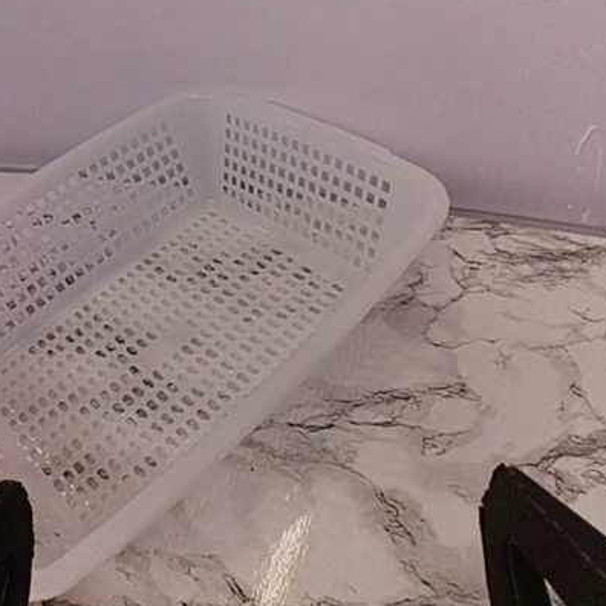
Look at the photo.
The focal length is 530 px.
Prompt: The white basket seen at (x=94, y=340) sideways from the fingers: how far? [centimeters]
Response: 11.9 centimetres left.

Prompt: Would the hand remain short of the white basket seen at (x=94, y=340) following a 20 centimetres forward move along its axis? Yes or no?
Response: Yes.

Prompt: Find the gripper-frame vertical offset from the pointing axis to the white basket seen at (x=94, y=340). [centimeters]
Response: 14.8 centimetres down.

